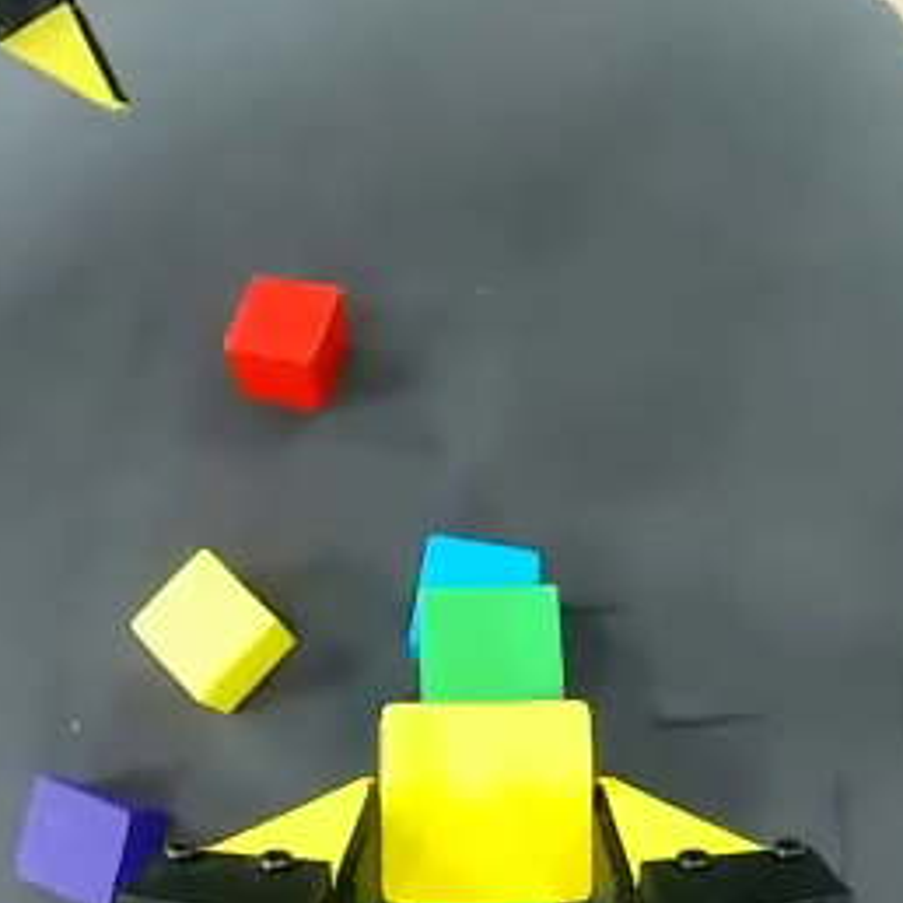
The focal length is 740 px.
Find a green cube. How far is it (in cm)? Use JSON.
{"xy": [484, 645], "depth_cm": 15.5}
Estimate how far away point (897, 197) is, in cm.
31.3
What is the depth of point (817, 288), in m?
0.281
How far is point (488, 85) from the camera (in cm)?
31.0
